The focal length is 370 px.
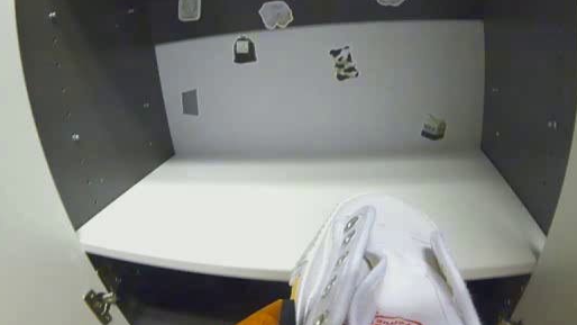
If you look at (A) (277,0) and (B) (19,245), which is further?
(A) (277,0)

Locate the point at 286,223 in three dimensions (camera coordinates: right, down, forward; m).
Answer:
(-0.002, 0.071, 0.364)

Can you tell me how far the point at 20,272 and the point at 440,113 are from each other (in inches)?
22.23

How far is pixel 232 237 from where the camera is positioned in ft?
1.13

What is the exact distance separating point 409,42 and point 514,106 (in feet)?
0.60

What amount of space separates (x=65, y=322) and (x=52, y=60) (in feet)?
1.06

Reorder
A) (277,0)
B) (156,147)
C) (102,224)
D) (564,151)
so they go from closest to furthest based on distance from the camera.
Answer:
1. (564,151)
2. (102,224)
3. (277,0)
4. (156,147)

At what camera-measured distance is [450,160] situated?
1.527ft

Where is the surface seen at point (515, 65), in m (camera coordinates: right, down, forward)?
(0.249, -0.116, 0.325)

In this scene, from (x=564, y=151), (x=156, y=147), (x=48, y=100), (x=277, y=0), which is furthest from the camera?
(x=156, y=147)

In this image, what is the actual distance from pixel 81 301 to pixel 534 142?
1.719 ft

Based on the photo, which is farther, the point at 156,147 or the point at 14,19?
the point at 156,147

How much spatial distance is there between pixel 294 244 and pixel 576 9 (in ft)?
1.07

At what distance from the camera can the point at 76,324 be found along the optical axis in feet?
1.06

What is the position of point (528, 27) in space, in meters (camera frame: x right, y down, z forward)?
(0.236, -0.146, 0.274)

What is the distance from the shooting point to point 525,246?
10.21 inches

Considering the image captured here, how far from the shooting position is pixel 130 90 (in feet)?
1.56

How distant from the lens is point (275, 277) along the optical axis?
0.968 ft

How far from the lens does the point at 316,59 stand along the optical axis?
1.611 feet

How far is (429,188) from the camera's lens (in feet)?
1.30

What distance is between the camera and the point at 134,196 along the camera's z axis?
1.486ft

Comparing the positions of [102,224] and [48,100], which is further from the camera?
[102,224]

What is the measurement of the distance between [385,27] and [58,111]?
43.0 centimetres
